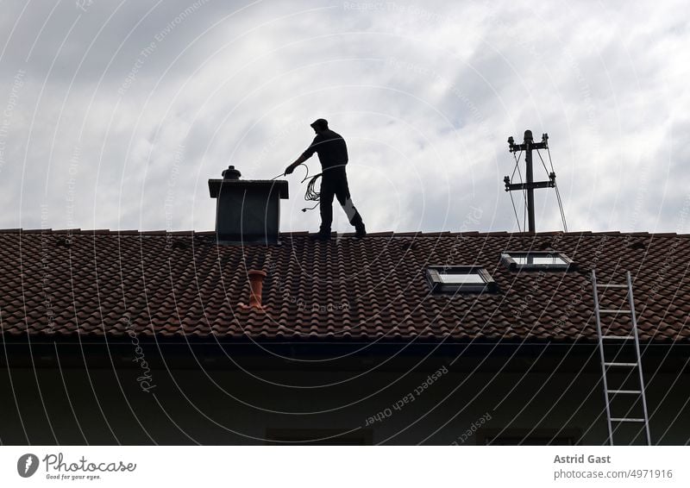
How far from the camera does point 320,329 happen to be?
9.36 meters

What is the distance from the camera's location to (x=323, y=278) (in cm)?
1225

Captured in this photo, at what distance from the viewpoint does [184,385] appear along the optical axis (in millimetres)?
9312

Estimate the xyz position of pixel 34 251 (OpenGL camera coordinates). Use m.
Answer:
(-6.63, -0.16, -14.19)

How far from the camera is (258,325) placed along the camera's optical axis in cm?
952

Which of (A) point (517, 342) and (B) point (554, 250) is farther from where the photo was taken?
(B) point (554, 250)

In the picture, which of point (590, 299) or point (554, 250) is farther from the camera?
point (554, 250)

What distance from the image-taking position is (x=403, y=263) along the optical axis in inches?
516

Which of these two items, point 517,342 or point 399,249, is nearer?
point 517,342

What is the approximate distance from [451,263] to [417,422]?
466 cm

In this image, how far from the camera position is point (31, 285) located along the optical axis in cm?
1158

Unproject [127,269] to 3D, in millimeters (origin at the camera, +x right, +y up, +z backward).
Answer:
(-4162, -486, -12719)

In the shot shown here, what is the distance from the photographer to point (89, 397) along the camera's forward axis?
30.6 ft

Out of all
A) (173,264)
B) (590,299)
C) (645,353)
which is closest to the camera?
(645,353)

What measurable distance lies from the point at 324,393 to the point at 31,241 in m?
9.20

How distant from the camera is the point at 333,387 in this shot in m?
9.31

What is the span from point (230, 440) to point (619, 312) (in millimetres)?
5712

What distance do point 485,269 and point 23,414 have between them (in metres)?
8.16

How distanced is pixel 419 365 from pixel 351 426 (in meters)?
1.27

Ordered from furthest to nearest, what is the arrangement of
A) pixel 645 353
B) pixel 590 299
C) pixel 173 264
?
pixel 173 264 → pixel 590 299 → pixel 645 353

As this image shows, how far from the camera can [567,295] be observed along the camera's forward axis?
36.0ft

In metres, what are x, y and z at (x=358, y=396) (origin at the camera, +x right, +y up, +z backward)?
(0.19, -2.13, -9.33)

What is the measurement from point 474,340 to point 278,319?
289 cm
